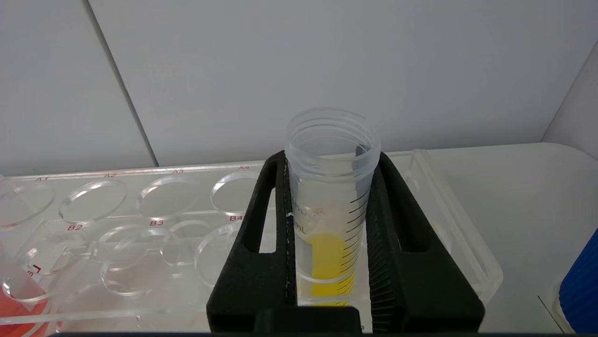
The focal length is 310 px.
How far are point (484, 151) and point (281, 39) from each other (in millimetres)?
211

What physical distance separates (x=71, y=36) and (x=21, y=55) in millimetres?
44

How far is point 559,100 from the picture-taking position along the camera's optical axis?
0.29m

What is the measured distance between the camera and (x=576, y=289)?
0.15m

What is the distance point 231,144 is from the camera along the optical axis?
0.29m

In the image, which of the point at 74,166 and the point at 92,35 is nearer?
the point at 92,35

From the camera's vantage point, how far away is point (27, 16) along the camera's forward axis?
0.21m

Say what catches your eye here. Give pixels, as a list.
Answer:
- yellow tube [331, 206]

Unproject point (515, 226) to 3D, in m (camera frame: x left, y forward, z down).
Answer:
(-0.151, 0.214, 0.038)

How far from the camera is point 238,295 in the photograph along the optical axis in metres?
0.07

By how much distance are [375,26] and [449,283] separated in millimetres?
216

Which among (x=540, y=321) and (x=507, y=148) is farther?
(x=507, y=148)

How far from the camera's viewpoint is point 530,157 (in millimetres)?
275

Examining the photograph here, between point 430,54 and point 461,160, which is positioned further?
point 461,160

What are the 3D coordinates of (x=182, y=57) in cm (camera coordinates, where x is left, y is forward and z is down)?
(9.4, 23.9, -9.1)

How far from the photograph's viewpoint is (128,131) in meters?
0.28

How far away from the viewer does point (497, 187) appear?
244 millimetres

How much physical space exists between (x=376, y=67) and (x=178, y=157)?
0.663 ft
